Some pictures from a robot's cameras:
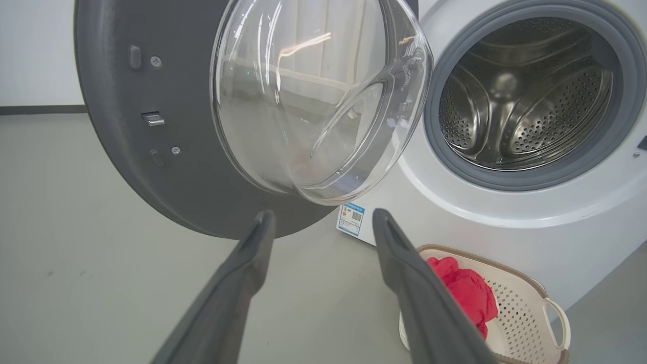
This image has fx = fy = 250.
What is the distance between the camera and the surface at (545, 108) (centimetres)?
70.6
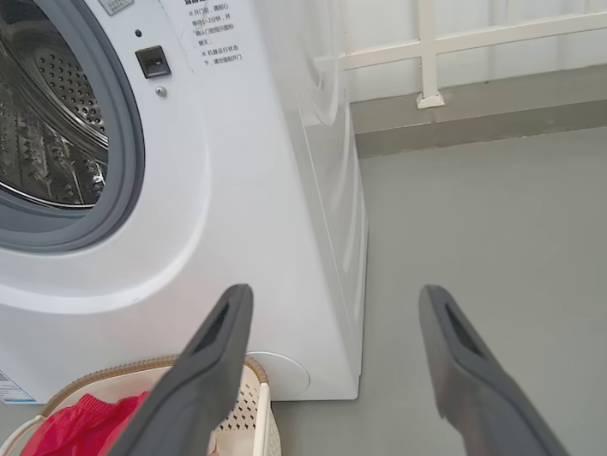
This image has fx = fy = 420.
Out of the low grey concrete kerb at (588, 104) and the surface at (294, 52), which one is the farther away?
low grey concrete kerb at (588, 104)
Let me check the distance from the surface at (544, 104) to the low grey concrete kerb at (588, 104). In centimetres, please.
10.3
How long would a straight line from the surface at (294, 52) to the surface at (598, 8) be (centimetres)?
113.9
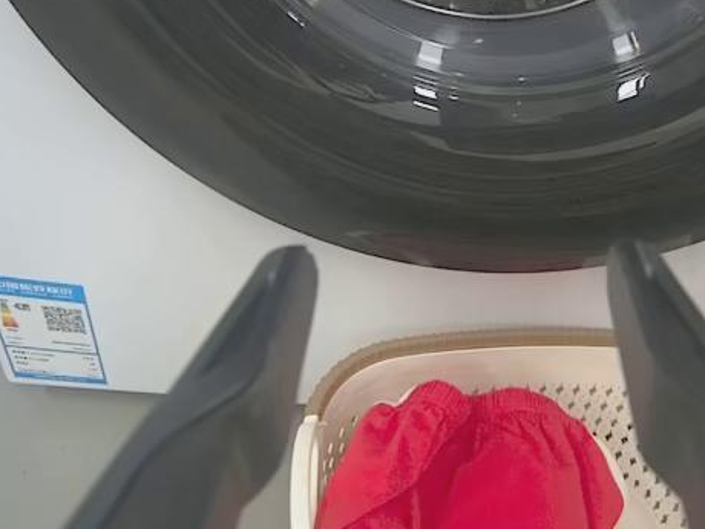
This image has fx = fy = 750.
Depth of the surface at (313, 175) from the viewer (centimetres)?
40.4
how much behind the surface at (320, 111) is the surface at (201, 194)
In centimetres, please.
8.7
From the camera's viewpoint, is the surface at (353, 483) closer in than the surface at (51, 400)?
yes
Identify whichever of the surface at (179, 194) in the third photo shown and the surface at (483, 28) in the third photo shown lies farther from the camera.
surface at (179, 194) in the third photo shown
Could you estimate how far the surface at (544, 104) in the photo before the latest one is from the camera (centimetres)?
110.2
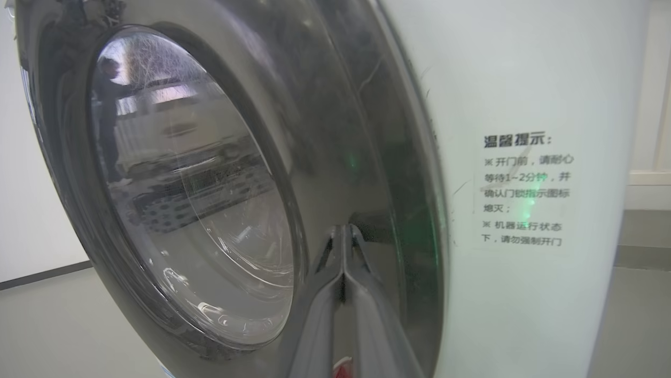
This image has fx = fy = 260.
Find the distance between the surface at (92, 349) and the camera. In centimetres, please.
76.4
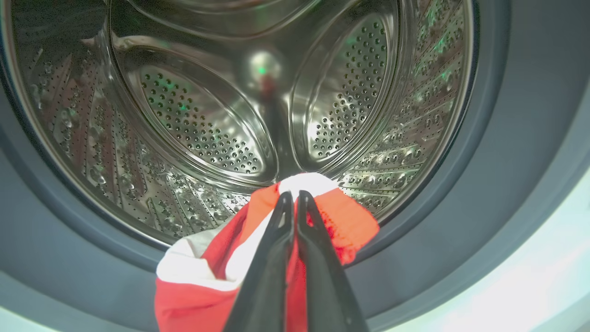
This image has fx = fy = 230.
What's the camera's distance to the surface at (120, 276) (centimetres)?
17.3
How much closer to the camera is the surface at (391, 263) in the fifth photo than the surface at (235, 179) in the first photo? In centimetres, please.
13.8
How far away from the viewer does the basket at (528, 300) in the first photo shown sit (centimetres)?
53.5
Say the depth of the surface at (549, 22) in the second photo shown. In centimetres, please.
112.7
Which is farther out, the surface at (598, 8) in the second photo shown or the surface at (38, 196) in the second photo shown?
surface at (598, 8) in the second photo shown
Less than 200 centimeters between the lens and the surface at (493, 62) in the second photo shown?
yes
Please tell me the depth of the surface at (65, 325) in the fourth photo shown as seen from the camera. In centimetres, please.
88.8
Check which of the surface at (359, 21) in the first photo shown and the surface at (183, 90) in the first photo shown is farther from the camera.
surface at (359, 21) in the first photo shown
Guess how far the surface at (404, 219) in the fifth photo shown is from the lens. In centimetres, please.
16.1
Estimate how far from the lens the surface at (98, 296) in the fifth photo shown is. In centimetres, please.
15.5
